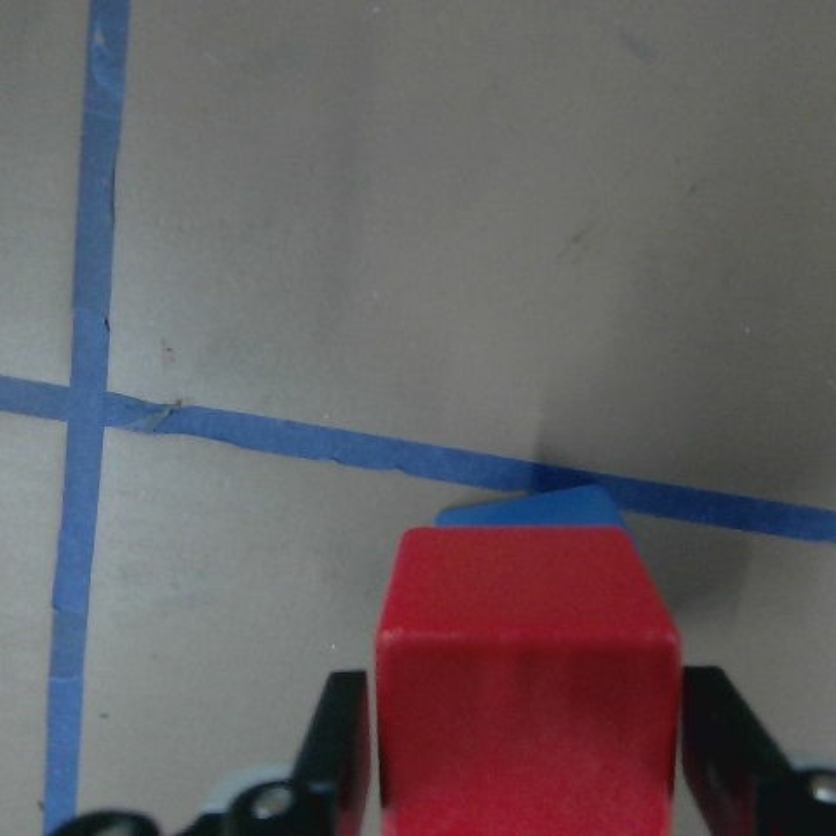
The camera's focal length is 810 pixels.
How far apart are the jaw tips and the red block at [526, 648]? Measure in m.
0.032m

